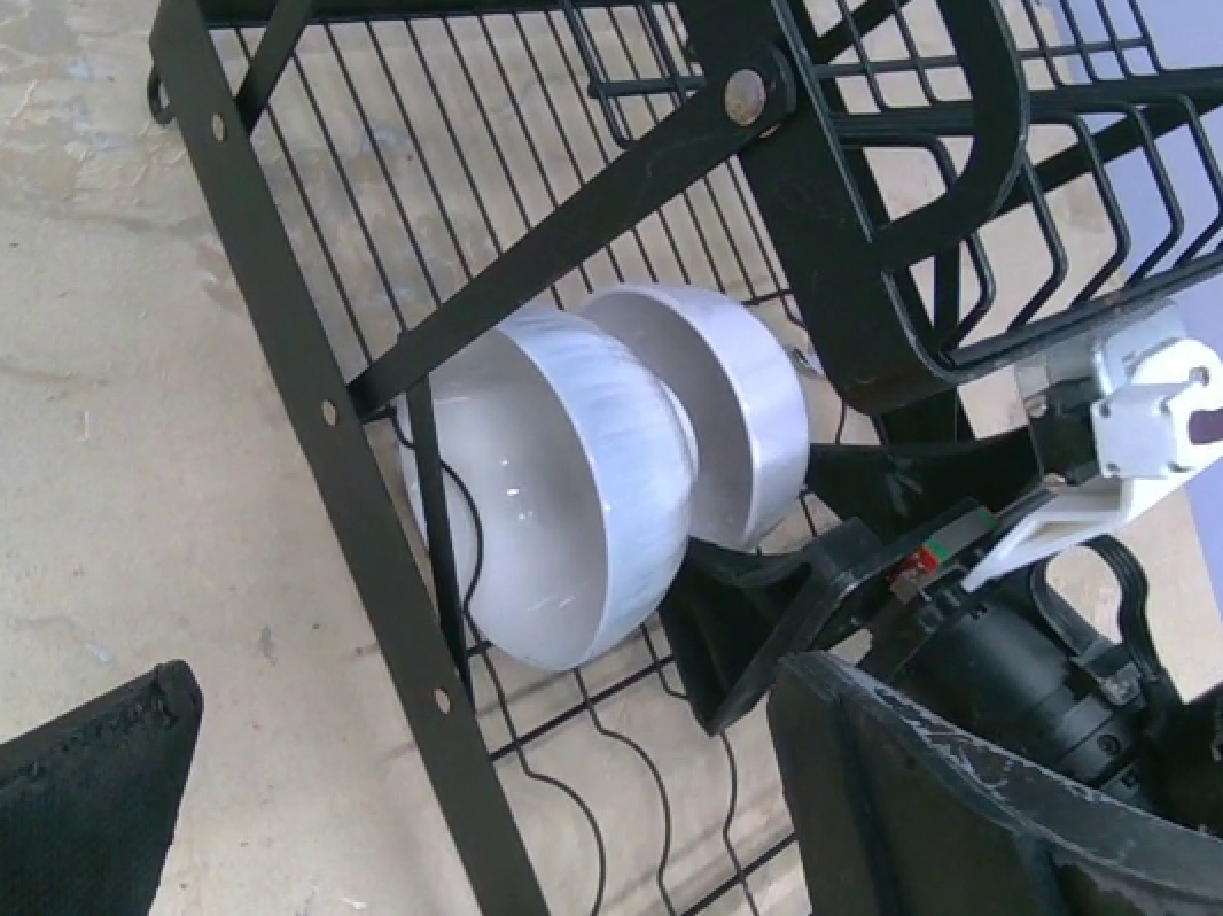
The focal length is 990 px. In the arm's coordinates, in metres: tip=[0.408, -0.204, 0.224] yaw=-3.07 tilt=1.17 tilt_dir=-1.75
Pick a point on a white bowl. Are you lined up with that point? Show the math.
White bowl: at (698, 338)
Spot straight below the gripper: (209, 734)
Gap right in the picture: about 0.118 m
Gap up in the picture: about 0.123 m
Picture right, in the arm's axes = (cos(yaw), sin(yaw)) = (cos(-3.07), sin(-3.07)) = (-0.997, -0.072)
Picture up, in the arm's axes = (-sin(yaw), cos(yaw)) = (0.072, -0.997)
Move = gap right * picture right + gap up * picture up = 0.118 * (-0.997, -0.072) + 0.123 * (0.072, -0.997) = (-0.109, -0.131) m
Target = tip + move = (0.408, -0.204) + (-0.109, -0.131) = (0.299, -0.335) m
Length of the move = sqrt((-0.109)^2 + (-0.131)^2) = 0.170 m
Lined up (within 0.02 m)? 0.170 >= 0.02, so no
